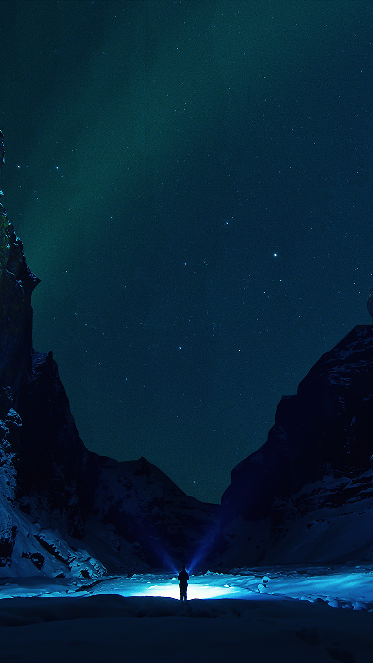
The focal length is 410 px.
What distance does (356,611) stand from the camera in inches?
388

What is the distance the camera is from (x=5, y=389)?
54719 mm

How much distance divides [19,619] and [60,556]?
7626cm

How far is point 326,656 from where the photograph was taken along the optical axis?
469 cm

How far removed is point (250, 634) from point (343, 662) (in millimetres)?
1230

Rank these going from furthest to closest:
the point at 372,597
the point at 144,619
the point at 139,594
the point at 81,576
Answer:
the point at 81,576, the point at 139,594, the point at 372,597, the point at 144,619

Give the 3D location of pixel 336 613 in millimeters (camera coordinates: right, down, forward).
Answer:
(3362, 6307, 9156)

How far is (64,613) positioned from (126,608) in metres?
1.51

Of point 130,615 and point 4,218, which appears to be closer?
point 130,615

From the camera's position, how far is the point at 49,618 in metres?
7.74

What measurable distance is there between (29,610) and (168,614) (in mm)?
2801

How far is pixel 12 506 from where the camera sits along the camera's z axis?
53.2 m

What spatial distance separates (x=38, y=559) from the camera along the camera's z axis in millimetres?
59562

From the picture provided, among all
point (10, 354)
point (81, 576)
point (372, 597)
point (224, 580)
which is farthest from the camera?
point (81, 576)

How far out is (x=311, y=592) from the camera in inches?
719

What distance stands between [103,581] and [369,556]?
5361 cm

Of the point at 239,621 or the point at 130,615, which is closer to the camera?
the point at 239,621

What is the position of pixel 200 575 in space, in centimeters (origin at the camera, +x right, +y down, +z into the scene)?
(216, 3859, 6469)

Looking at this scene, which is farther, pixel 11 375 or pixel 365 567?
pixel 11 375

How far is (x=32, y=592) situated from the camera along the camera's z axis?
961 inches

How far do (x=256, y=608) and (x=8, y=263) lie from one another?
5376cm

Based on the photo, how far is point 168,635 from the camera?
550cm

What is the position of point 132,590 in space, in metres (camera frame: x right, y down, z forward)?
(-3.37, 16.05, 25.36)
